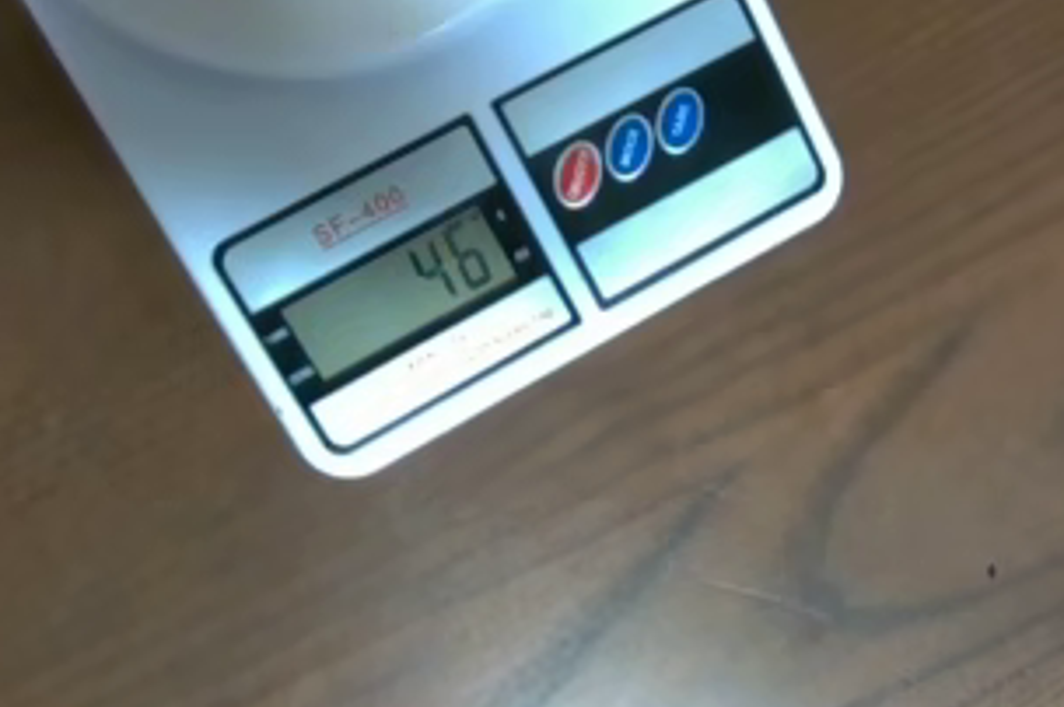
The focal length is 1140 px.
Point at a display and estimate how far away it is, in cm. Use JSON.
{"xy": [446, 267], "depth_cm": 27.1}
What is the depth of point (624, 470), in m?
0.298
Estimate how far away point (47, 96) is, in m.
0.269
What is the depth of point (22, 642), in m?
0.271
